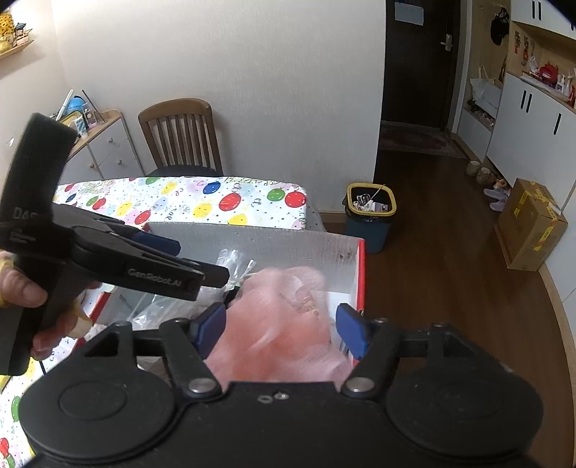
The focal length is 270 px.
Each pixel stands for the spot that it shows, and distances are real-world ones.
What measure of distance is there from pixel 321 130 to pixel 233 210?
79.5 centimetres

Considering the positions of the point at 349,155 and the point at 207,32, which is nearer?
the point at 207,32

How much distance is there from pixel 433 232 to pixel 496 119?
1.18 metres

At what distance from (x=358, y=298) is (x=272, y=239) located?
117 millimetres

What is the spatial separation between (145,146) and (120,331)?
1441 millimetres

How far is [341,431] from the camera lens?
46mm

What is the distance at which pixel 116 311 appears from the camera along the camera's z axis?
257mm

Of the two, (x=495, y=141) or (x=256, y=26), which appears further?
(x=495, y=141)

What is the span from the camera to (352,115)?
1.01m

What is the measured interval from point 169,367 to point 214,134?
1131 millimetres

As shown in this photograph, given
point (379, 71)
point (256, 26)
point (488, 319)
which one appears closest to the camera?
point (256, 26)

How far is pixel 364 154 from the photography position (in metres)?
1.14

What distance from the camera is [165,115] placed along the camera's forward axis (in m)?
1.05

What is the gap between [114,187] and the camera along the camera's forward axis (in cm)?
58.4

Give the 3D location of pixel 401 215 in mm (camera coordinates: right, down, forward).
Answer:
(696, -181, 1463)

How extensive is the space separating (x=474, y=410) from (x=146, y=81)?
138.6 centimetres

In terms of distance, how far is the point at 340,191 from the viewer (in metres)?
1.31

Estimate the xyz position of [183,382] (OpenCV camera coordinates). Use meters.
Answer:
(-0.026, 0.036, 0.060)

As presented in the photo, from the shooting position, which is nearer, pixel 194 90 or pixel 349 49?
pixel 349 49

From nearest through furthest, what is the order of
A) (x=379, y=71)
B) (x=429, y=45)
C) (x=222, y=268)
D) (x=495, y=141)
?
(x=222, y=268) → (x=379, y=71) → (x=495, y=141) → (x=429, y=45)

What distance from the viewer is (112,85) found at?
953mm

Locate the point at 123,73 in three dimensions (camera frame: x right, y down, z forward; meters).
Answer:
(-0.758, -0.818, 0.912)

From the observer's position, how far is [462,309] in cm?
101.0
